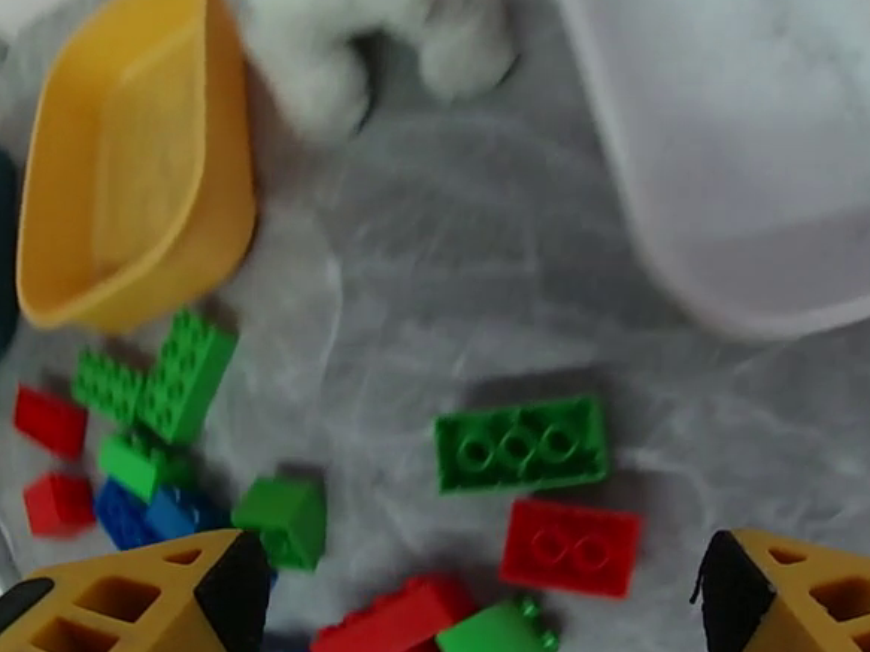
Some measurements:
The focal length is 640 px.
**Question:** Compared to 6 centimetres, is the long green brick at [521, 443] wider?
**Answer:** no

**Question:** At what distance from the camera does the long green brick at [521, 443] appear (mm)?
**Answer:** 232 millimetres

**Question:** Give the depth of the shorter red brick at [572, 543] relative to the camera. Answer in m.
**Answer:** 0.209 metres

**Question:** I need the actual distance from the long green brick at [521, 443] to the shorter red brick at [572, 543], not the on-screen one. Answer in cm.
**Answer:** 4.4 centimetres

